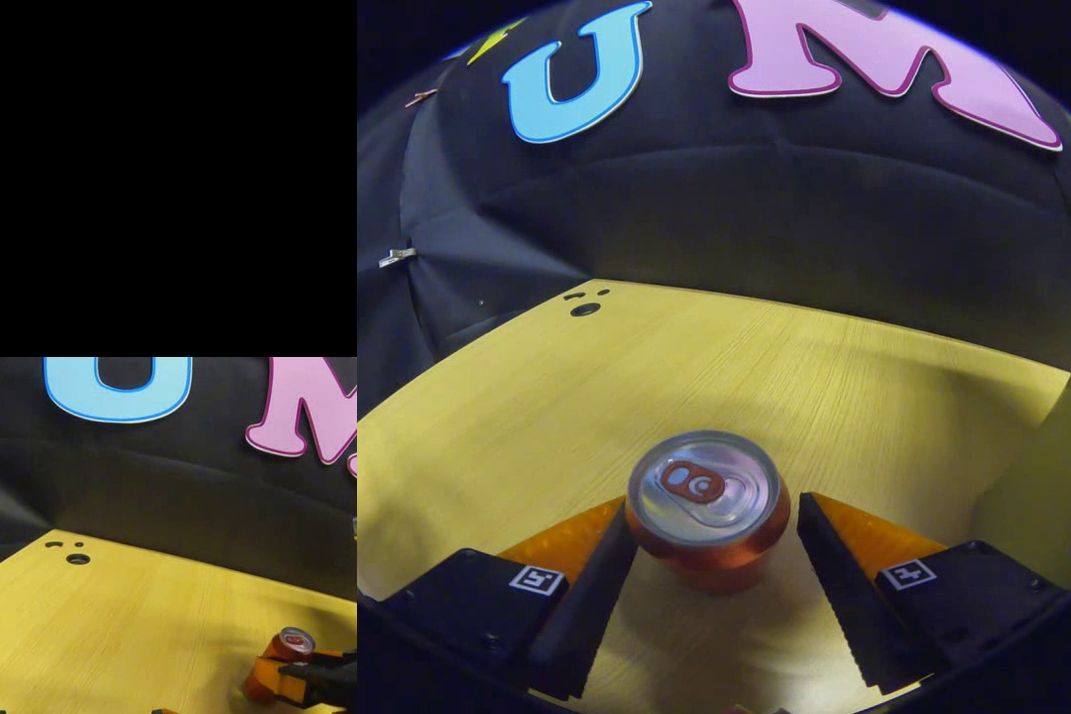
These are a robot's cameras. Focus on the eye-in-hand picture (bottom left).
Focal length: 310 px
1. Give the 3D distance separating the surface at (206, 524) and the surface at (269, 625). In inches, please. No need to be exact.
11in
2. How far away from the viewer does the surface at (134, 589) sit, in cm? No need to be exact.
58cm
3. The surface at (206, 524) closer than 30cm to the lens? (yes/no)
no
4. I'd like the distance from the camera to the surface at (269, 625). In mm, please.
563mm
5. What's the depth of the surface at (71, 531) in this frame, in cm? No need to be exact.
73cm
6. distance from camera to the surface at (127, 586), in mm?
585mm
